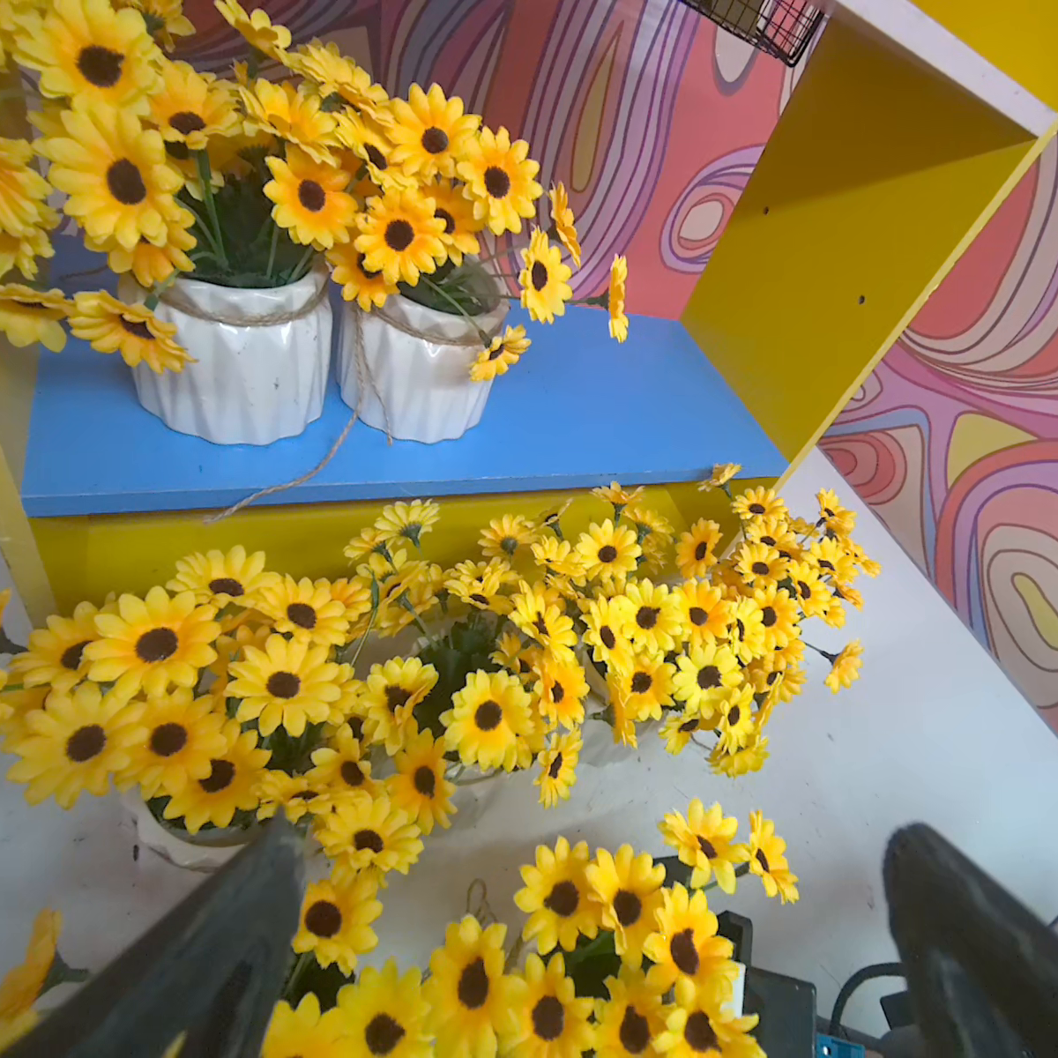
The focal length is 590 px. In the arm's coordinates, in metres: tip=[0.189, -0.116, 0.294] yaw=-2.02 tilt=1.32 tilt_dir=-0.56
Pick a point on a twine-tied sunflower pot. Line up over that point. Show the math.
Twine-tied sunflower pot: at (248, 391)
Going straight down, the gripper lands at: (398, 1036)
Offset right in the image ≈ -0.132 m
Offset up in the image ≈ 0.209 m
Image right, in the arm's axes = (cos(yaw), sin(yaw)) = (cos(-2.02), sin(-2.02)) = (-0.434, -0.901)
Image up, in the arm's axes = (-sin(yaw), cos(yaw)) = (0.901, -0.434)
Move = offset right · image right + offset up · image up = -0.132 · (-0.434, -0.901) + 0.209 · (0.901, -0.434) = (0.246, 0.028) m
New position = tip + move = (0.189, -0.116) + (0.246, 0.028) = (0.435, -0.088) m
Distance to move = √(0.246² + 0.028²) = 0.248 m
Lined up before the move (within 0.02 m)? 0.248 ≥ 0.02, so no
